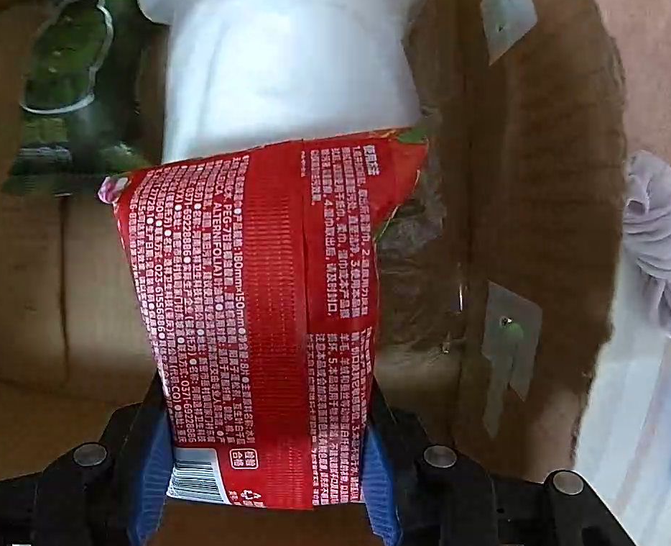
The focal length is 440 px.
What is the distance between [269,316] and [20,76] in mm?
220

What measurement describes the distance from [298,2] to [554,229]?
0.343ft

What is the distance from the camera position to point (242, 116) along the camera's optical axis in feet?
0.44

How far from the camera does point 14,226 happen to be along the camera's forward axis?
0.20 m

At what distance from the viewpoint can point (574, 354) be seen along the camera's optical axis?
101mm

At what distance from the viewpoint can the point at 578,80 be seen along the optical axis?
94 millimetres

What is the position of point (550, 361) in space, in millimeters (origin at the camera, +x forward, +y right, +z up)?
(113, 61, -25)

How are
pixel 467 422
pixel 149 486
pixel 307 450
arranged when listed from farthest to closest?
pixel 467 422 → pixel 307 450 → pixel 149 486

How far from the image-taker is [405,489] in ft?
0.24

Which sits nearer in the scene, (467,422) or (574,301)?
(574,301)

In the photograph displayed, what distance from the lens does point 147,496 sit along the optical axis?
0.226 feet

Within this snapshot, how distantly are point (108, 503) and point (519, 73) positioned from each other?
0.16 meters

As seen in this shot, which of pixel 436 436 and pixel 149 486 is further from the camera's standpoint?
pixel 436 436

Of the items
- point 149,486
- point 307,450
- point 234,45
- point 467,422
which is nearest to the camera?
point 149,486

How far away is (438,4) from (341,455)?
18.7 centimetres

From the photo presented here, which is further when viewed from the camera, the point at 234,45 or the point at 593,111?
the point at 234,45

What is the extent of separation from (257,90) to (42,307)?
170 mm

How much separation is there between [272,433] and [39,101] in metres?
0.16

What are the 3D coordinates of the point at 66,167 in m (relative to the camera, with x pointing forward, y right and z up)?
(0.161, -0.114, 0.046)

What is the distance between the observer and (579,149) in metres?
0.10

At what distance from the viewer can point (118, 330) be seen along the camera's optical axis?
0.20m

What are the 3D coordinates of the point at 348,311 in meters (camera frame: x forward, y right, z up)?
(0.088, 0.003, -0.008)

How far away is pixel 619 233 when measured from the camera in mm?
87
